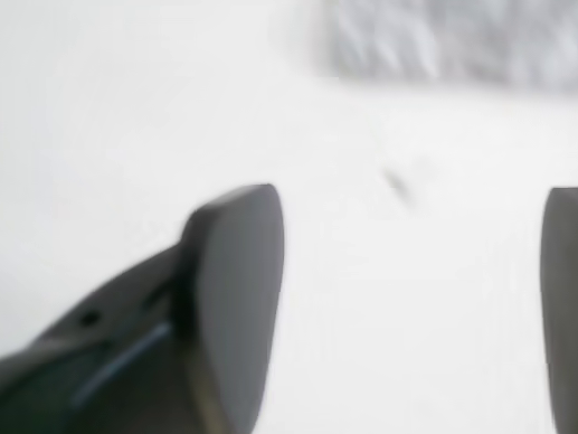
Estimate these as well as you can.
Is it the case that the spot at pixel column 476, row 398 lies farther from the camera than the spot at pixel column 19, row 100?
nope
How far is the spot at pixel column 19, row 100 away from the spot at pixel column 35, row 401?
approximately 0.218 metres
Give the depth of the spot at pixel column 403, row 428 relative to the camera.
approximately 0.178 metres
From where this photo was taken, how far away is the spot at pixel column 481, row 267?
approximately 0.188 metres
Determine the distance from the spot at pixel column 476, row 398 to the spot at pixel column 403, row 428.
approximately 0.024 metres
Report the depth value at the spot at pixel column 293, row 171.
approximately 0.219 metres
